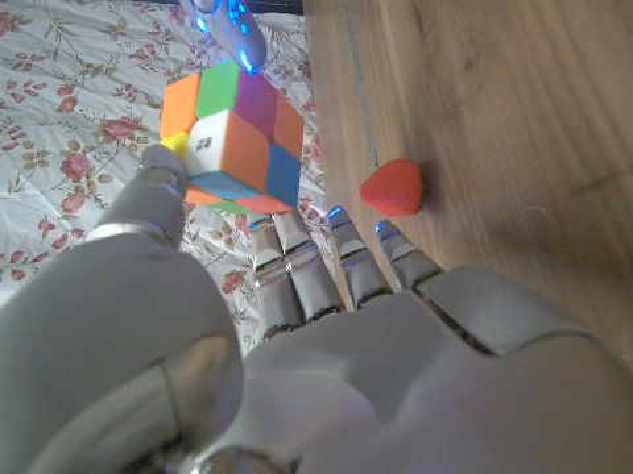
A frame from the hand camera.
Of the pair pixel (x=384, y=228) and the cube seen at (x=232, y=137), the one farther out is pixel (x=384, y=228).
Taking depth into account, the cube seen at (x=232, y=137) and pixel (x=272, y=278) are 2.3 inches apart.
Pixel (x=368, y=375) sits 2.4 inches from the camera.
Of pixel (x=272, y=278) and pixel (x=102, y=61), the more remote from the camera is pixel (x=102, y=61).
As far as I can tell, pixel (x=375, y=121) is 12.3 inches from the camera.
Measured from the camera, pixel (x=34, y=102) is 22.4 inches away.
